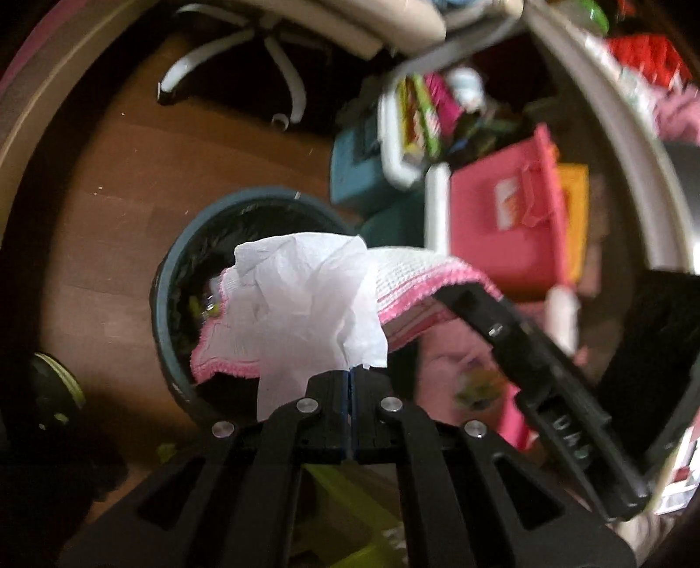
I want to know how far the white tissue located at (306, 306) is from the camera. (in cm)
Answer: Approximately 11.8 centimeters.
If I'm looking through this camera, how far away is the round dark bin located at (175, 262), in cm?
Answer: I'd estimate 20.0 centimeters.
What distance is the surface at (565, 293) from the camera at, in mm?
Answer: It's about 226 millimeters away.
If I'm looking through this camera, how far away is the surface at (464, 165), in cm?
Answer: Looks like 43.4 centimeters.
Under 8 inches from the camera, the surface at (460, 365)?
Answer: Nope
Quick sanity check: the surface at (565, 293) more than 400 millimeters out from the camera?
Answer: Nope
